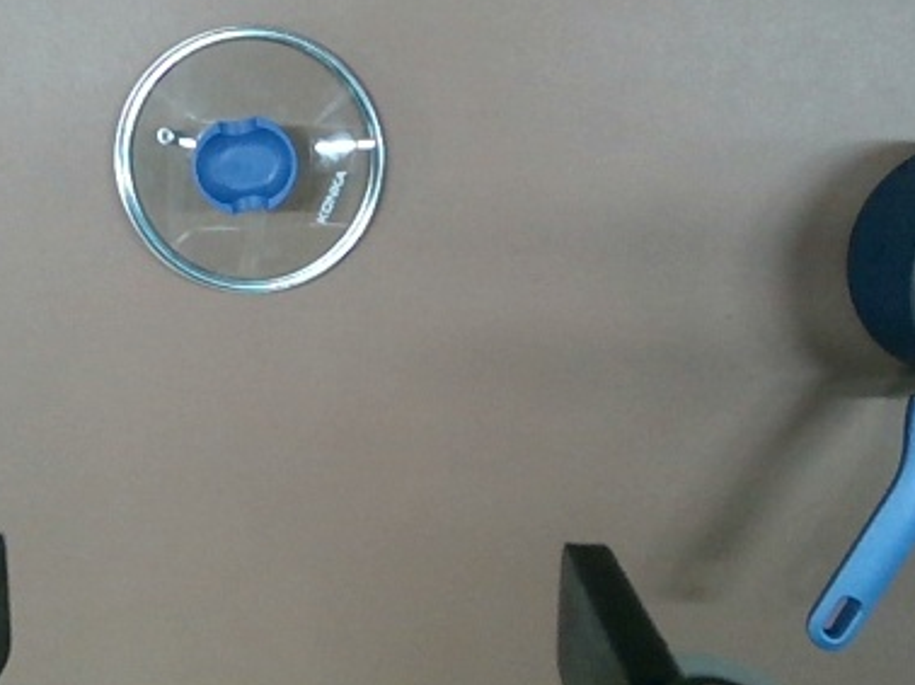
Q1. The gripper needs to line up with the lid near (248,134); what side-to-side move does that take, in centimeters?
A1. Left: 4.8 centimeters.

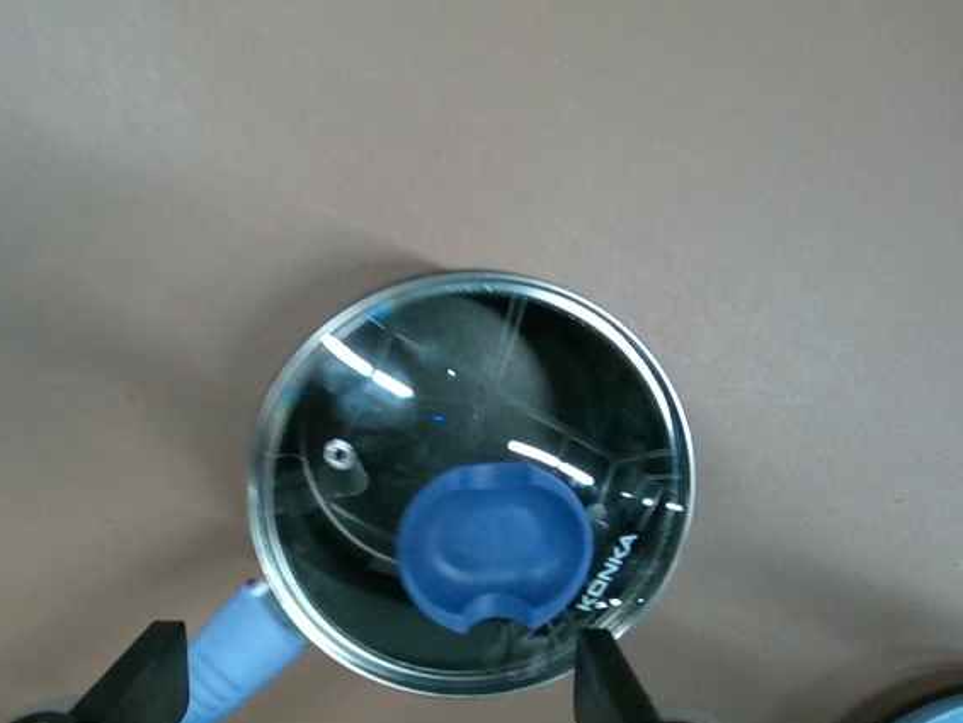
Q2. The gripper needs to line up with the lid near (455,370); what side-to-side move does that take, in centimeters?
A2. Right: 2.4 centimeters.

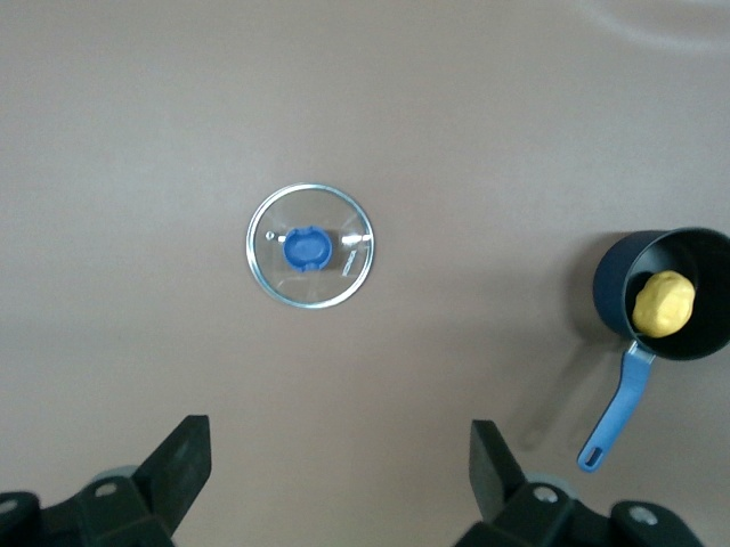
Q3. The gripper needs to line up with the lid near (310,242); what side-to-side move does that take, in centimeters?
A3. Left: 6.3 centimeters.

